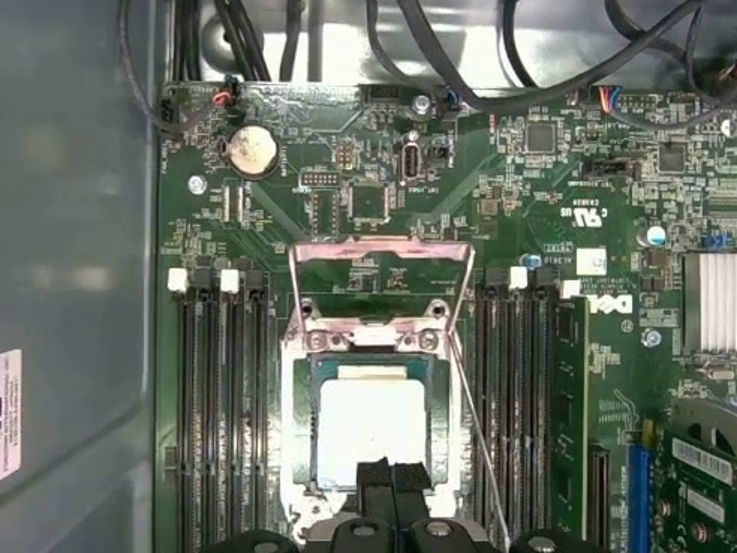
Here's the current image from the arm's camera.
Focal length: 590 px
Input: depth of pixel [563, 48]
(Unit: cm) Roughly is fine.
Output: Pixel [563, 48] sits about 27 cm away.
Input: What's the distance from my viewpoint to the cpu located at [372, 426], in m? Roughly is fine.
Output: About 0.25 m.
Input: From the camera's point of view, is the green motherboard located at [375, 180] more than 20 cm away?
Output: Yep.
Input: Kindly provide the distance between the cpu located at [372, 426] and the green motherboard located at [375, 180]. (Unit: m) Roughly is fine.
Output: Best guess: 0.10 m.
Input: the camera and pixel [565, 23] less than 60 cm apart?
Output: Yep.
